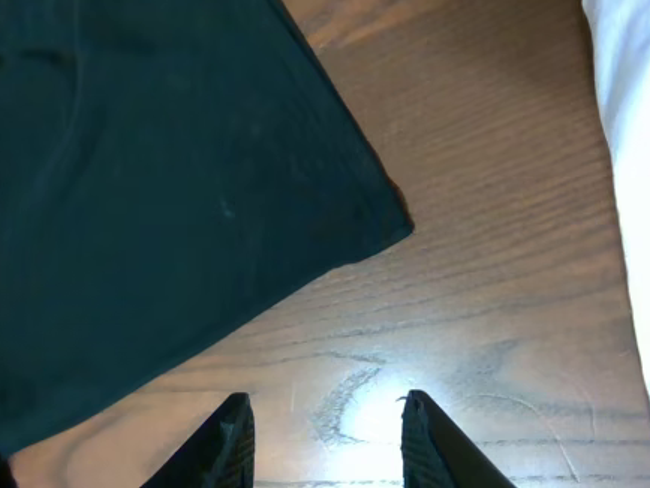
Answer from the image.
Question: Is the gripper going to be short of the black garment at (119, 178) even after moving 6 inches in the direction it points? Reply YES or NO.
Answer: YES.

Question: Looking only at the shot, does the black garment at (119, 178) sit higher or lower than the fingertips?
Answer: Higher.

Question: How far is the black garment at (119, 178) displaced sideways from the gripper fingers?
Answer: Left: 5.5 inches.

